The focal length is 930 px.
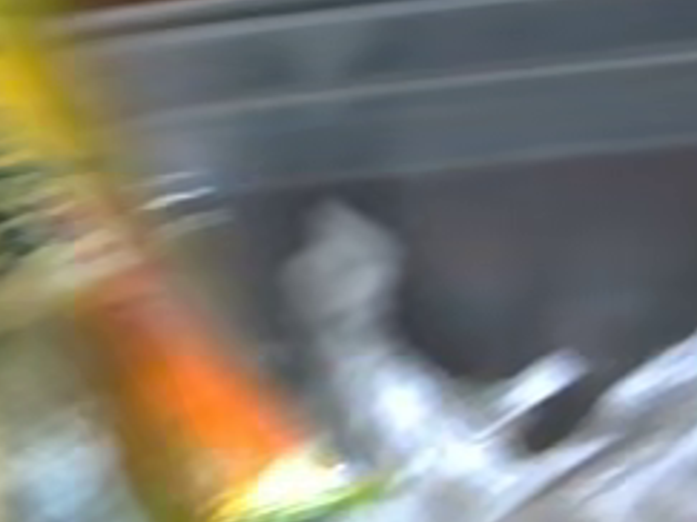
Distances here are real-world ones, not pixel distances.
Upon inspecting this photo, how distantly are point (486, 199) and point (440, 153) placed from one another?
0.048ft

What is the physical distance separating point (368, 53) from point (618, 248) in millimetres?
71

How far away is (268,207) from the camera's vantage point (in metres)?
0.216

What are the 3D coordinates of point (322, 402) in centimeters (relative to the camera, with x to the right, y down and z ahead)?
(-0.6, 3.3, 21.2)

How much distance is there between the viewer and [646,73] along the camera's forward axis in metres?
0.218

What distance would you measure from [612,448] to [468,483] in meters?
0.032

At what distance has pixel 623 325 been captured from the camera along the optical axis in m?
0.213

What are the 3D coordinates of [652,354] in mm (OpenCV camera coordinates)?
(66, 21, 212)

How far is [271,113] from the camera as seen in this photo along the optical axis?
8.57 inches

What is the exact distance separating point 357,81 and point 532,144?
4.2cm

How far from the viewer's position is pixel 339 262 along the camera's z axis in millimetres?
215

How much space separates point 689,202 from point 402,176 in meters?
0.063

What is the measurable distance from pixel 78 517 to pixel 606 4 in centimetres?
16.8

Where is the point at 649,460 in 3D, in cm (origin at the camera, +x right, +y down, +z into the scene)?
(6.5, 4.4, 21.0)

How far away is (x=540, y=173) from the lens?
216 millimetres

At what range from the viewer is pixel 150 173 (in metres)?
0.215

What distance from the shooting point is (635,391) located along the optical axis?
0.211 m

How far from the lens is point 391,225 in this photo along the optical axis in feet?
0.706
